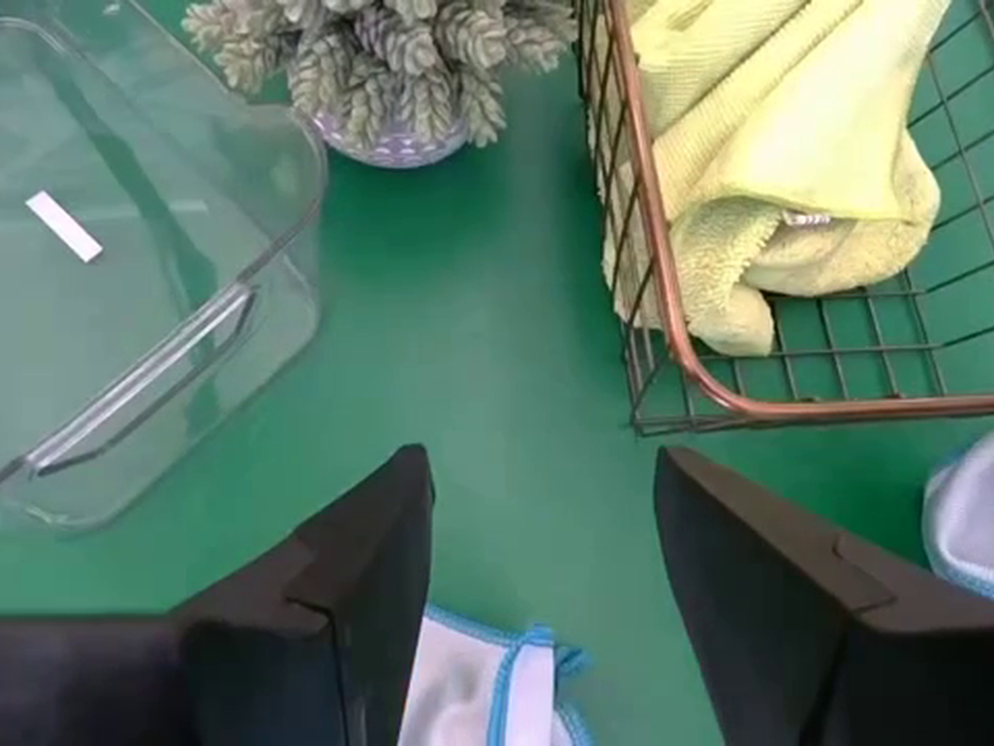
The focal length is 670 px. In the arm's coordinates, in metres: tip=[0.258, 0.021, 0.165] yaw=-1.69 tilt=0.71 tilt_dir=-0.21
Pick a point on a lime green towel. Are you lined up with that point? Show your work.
Lime green towel: pixel (777, 75)
Spot straight below the gripper: (480, 565)
Error right in the image ≈ 0.101 m
Error up in the image ≈ 0.164 m
Image right, in the arm's axes = (cos(yaw), sin(yaw)) = (cos(-1.69), sin(-1.69)) = (-0.119, -0.993)
Image up, in the arm's axes = (-sin(yaw), cos(yaw)) = (0.993, -0.119)
Move = error right * image right + error up * image up = 0.101 * (-0.119, -0.993) + 0.164 * (0.993, -0.119) = (0.151, -0.120) m
Target = tip + move = (0.258, 0.021) + (0.151, -0.120) = (0.409, -0.099) m
Distance to move = sqrt(0.151^2 + (-0.120)^2) = 0.193 m
Lined up (within 0.02 m)? 0.193 >= 0.02, so no
